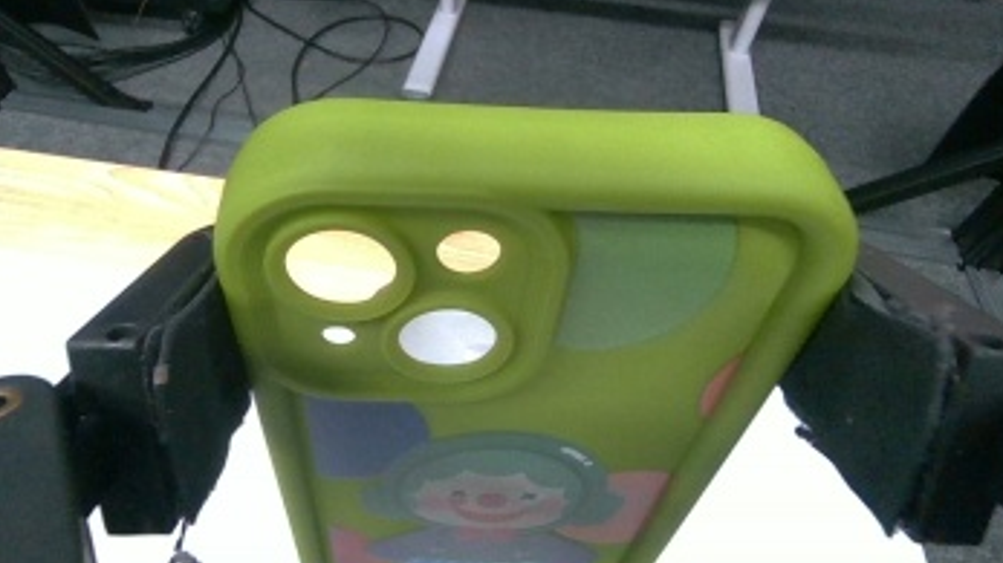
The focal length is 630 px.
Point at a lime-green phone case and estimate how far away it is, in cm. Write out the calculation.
Pixel: (530, 284)
Edges: (238, 333), (807, 333)
Span in the image = 807 - 238 = 569 px
Real span ~ 7.2 cm
Distance from the camera = focal length * real span / span in the image = 630 * 7.2 / 569 = 8.0 cm
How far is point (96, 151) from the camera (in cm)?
133.9
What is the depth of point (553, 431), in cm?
9.3
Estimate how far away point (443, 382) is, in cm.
8.4
